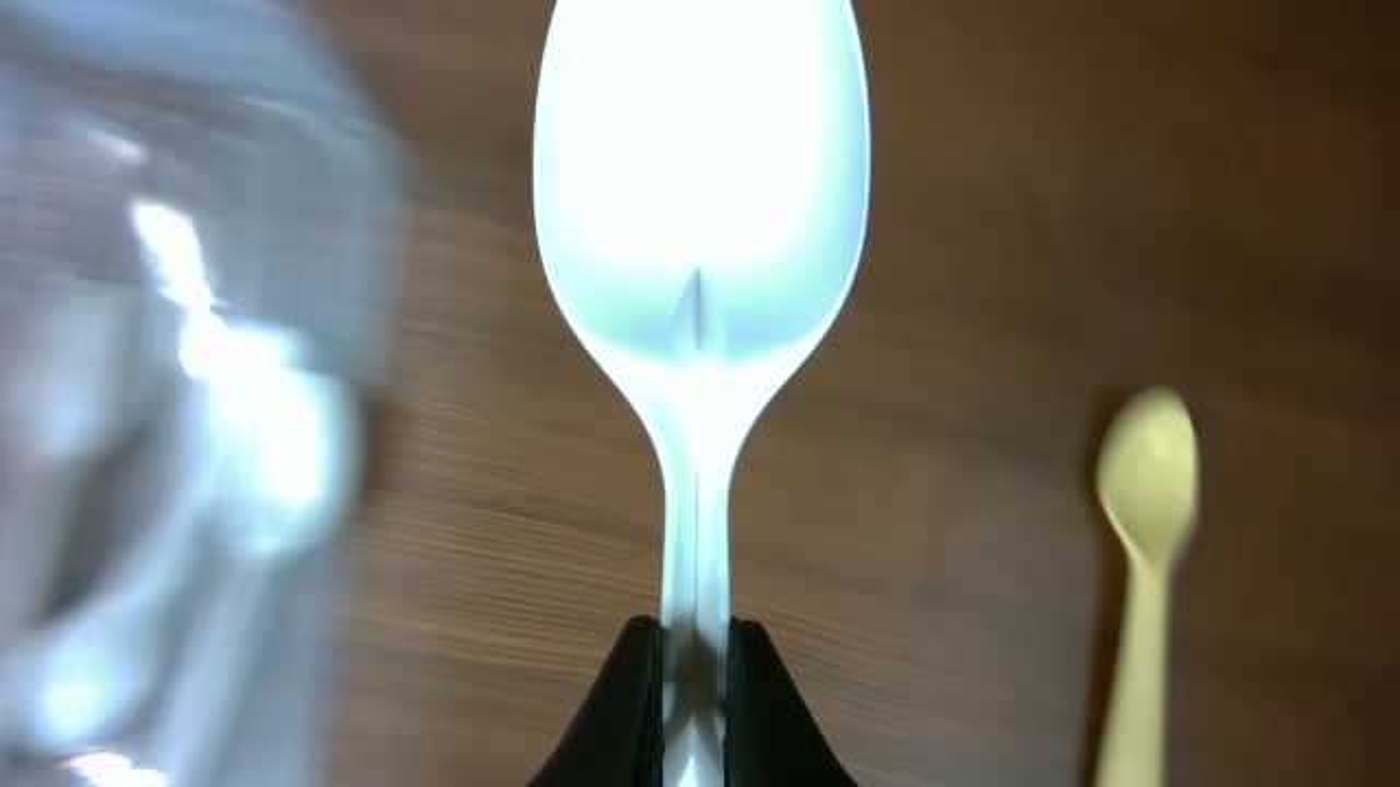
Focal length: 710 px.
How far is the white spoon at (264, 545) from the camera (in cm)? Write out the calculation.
Physical size ≈ 12.1 cm
Edges: (233, 719), (297, 371)
Size in pixels = √((297 − 233)² + (719 − 371)²) = 354 px
Depth = focal length × physical size ÷ size in pixels = 710 × 12.1 ÷ 354 = 24.3 cm
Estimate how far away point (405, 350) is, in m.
0.249
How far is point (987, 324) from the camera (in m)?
0.259
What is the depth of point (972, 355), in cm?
25.8
